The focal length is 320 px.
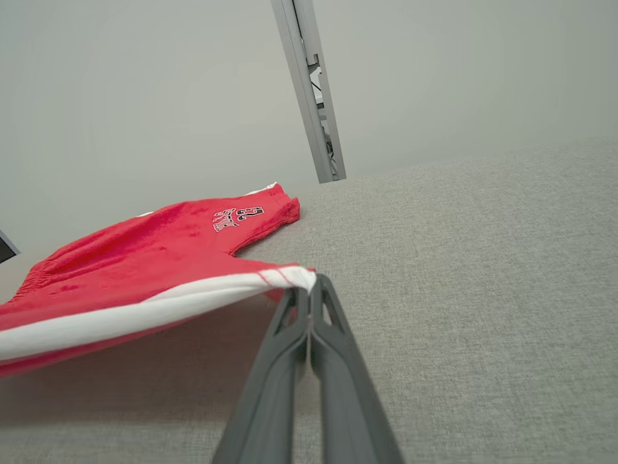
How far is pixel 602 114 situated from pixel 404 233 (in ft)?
2.101

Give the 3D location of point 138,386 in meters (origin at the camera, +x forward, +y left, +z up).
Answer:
(0.207, 0.118, -0.106)

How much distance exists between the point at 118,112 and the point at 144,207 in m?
0.234

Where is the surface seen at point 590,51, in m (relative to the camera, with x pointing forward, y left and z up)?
(0.573, -0.504, 0.324)

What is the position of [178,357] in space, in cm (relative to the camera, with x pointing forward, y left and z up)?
(22.0, 9.4, -9.0)

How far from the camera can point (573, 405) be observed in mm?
142

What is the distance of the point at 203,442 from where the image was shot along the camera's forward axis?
16.5 cm

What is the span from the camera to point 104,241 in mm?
350

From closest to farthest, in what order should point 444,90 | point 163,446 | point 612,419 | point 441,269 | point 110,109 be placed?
point 612,419, point 163,446, point 441,269, point 444,90, point 110,109

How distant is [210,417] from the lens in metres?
0.176

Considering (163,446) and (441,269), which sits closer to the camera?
(163,446)

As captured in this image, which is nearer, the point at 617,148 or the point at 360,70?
the point at 617,148

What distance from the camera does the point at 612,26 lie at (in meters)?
0.549

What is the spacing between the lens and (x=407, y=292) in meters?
0.221

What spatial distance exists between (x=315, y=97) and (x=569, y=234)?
0.562m

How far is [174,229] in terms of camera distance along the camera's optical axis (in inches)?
15.26

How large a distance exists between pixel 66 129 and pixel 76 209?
0.224 metres

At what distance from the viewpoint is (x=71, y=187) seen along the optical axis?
825 mm

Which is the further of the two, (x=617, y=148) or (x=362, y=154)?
(x=362, y=154)

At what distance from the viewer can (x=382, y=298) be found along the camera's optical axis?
223 mm

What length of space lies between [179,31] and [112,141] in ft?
0.993

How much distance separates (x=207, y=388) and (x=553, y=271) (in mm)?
241

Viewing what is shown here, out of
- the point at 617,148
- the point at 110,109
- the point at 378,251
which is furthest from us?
the point at 110,109
